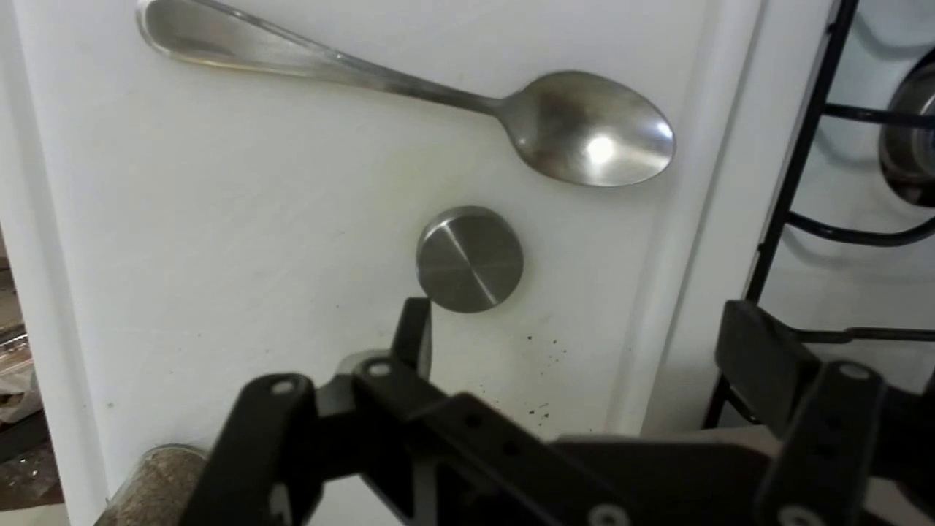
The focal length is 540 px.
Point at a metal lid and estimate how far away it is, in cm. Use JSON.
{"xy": [469, 256], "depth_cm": 21.8}
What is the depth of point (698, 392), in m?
0.325
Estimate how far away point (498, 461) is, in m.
0.082
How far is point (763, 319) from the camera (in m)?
0.141
